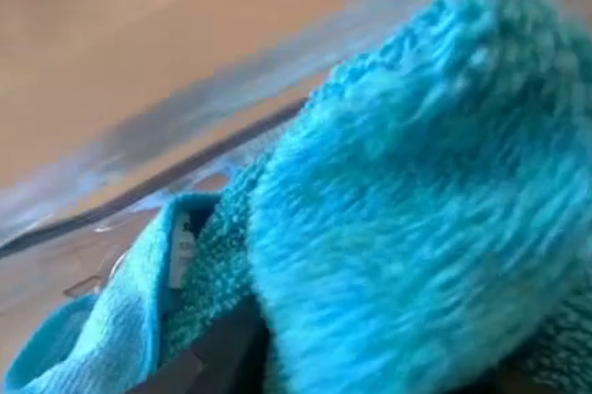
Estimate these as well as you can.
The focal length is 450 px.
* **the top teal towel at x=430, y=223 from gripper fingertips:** 47 millimetres.
